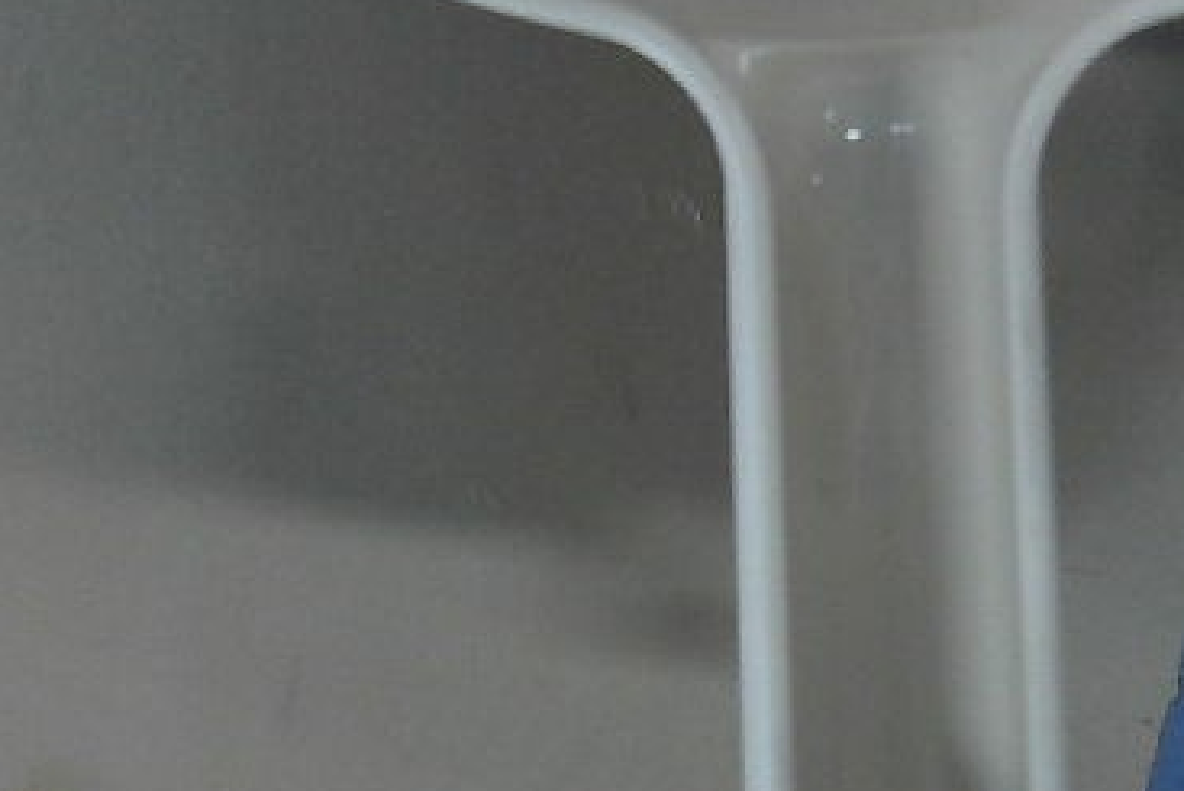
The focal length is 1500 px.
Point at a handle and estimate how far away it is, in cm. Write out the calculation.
Position in the image: (904, 763)
Edges: (742, 624), (1052, 617)
Span in the image = sqrt((1052 - 742)^2 + (624 - 617)^2) = 310 px
Physical span: about 3.0 cm
Depth = focal length * physical span / span in the image = 1500 * 3.0 / 310 = 14.5 cm
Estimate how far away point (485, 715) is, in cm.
25.3
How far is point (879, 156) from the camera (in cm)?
15.6
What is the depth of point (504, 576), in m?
0.247
